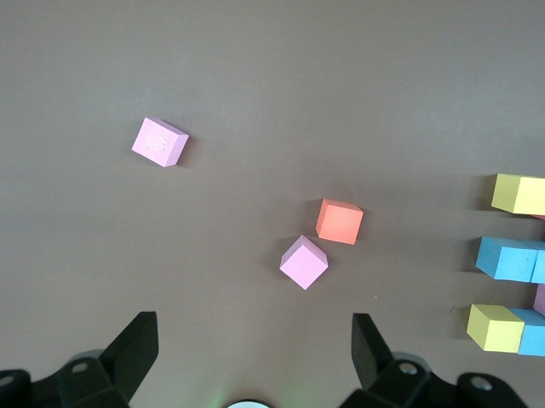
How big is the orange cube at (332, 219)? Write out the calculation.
True span ≈ 7.0 cm
Opposite edges: (318, 216), (359, 226)
Apparent span = √((359 - 318)² + (226 - 216)²) = 42 px
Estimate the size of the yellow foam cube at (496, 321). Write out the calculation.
True span ≈ 8.9 cm
Opposite edges: (491, 350), (499, 305)
Apparent span = √((499 - 491)² + (350 - 305)²) = 46 px
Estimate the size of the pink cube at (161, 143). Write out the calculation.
True span ≈ 7.6 cm
Opposite edges: (139, 132), (181, 153)
Apparent span = √((181 - 139)² + (153 - 132)²) = 47 px
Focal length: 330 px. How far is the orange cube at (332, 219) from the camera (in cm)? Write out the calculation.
Distance = focal length × true span / apparent span = 330 × 7.0 / 42 = 55.0 cm
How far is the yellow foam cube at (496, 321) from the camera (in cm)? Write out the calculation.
Distance = focal length × true span / apparent span = 330 × 8.9 / 46 = 63.8 cm
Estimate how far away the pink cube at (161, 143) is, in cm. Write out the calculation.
Distance = focal length × true span / apparent span = 330 × 7.6 / 47 = 53.4 cm
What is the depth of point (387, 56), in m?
0.559
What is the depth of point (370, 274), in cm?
63.8
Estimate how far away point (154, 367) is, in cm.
70.1
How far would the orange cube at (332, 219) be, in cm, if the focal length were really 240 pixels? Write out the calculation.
Distance = focal length × true span / apparent span = 240 × 7.0 / 42 = 40.0 cm
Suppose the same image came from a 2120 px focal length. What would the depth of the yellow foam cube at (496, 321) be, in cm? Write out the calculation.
Distance = focal length × true span / apparent span = 2120 × 8.9 / 46 = 410.2 cm
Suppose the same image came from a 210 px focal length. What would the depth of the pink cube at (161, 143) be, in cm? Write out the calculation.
Distance = focal length × true span / apparent span = 210 × 7.6 / 47 = 34.0 cm
